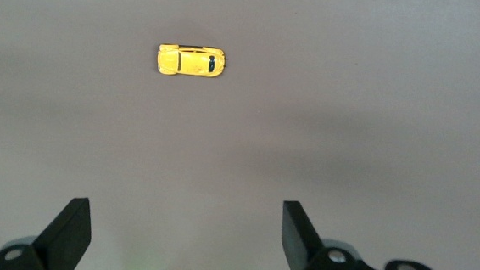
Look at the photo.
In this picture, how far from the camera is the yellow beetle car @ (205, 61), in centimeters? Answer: around 50.1 centimeters
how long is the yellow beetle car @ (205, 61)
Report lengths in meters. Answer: around 0.104 meters
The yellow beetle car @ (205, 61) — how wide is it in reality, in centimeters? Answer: around 4.4 centimeters
